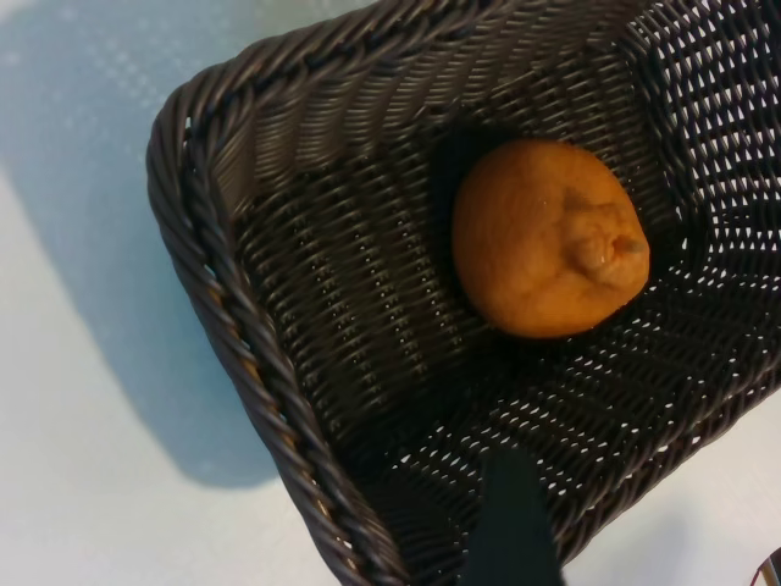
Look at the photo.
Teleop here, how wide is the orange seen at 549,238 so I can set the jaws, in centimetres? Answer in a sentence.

The real-world width of the orange seen at 549,238 is close to 9.0 cm.

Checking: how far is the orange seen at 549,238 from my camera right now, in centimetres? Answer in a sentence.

The orange seen at 549,238 is at a depth of 28.8 cm.

